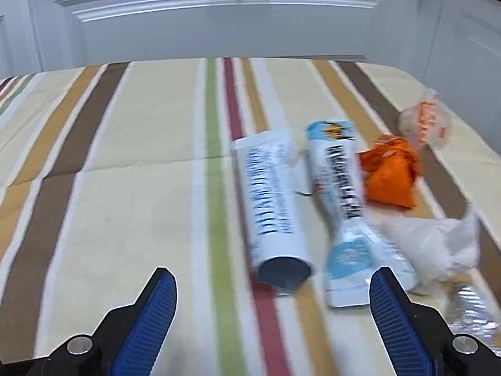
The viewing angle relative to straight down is 48°.
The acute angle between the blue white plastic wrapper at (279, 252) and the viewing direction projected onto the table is 7°.
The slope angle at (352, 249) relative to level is 53°.
